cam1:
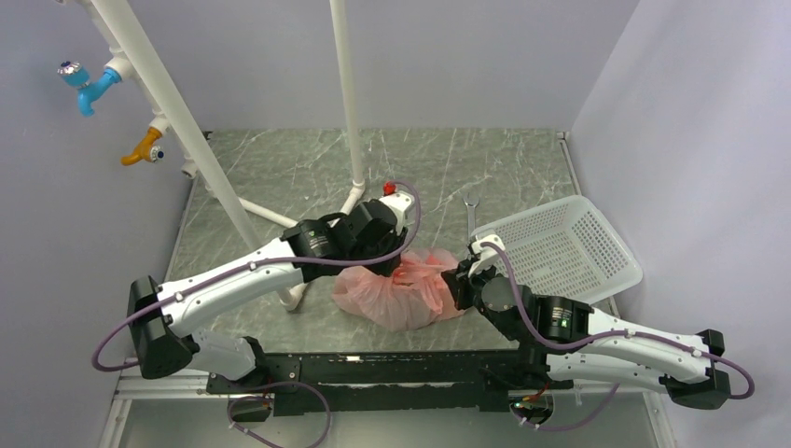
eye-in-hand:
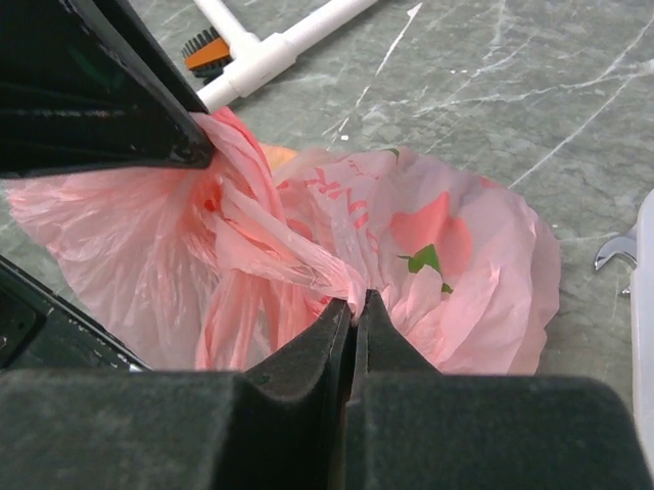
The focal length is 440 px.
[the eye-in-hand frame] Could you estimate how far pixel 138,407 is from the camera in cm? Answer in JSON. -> {"value_cm": 3.4}
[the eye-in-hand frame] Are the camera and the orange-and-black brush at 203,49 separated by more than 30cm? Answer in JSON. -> {"value": true}
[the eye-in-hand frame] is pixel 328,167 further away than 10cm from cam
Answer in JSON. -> {"value": true}
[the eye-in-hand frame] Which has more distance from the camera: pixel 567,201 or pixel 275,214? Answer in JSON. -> {"value": "pixel 567,201"}
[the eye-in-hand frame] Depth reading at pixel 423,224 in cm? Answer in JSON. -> {"value_cm": 22.3}
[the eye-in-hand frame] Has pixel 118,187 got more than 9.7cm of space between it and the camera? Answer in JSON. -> {"value": true}
